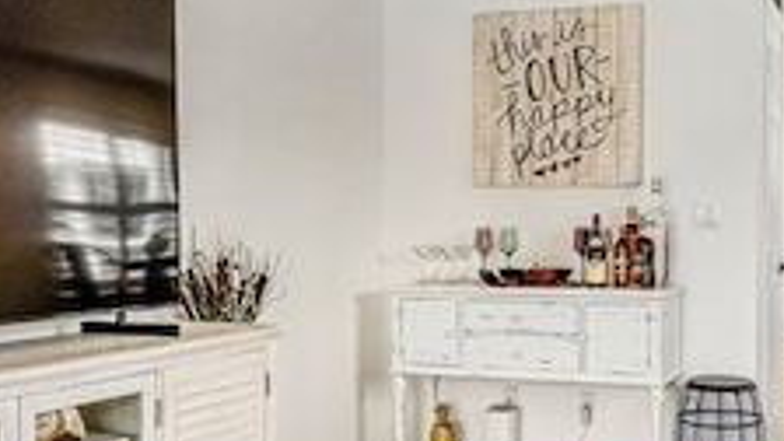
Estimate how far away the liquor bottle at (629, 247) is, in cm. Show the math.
Endpoints: (632, 206), (632, 288)
True size ≈ 35.3 cm
Size in pixels = 288 - 206 = 82 px
Focal length ≈ 1130 px
Distance from the camera = focal length * true size / size in pixels = 1130 * 35.3 / 82 = 486.5 cm
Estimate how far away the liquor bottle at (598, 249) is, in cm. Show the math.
Endpoints: (597, 212), (596, 287)
True size ≈ 32.2 cm
Size in pixels = sqrt((597 - 596)^2 + (287 - 212)^2) = 75 px
Distance from the camera = focal length * true size / size in pixels = 1130 * 32.2 / 75 = 485.1 cm
